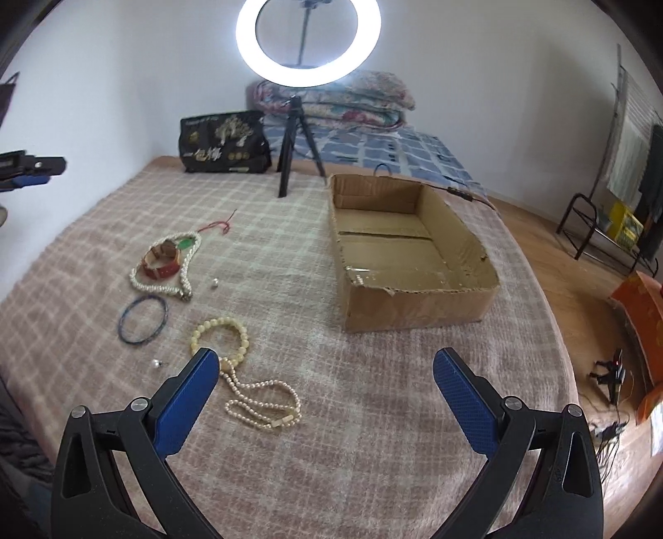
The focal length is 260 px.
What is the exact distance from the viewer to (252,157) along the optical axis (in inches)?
20.15

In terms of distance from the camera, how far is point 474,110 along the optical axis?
1.169 meters

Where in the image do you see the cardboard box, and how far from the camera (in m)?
(414, 307), 0.214 m

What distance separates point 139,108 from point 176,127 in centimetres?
18.6

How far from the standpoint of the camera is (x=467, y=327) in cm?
25.4

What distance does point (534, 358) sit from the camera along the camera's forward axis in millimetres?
217

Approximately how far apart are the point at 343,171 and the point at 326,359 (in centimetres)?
46.9

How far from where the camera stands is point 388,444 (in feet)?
0.542

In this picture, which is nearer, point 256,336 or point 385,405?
point 385,405

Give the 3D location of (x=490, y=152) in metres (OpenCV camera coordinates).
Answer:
(1.107, -0.829, 1.312)

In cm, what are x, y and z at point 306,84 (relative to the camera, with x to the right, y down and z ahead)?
(-3.6, -34.1, 36.3)

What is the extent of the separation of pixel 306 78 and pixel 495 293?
17.39 inches

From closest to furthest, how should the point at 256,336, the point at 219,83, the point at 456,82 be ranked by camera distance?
the point at 256,336 < the point at 219,83 < the point at 456,82

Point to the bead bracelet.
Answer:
(220,336)

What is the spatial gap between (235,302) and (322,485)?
19.8 centimetres

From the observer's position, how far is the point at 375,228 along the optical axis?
1.239 ft

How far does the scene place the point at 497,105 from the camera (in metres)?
1.078

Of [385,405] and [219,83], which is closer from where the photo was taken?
[385,405]

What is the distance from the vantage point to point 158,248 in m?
0.303
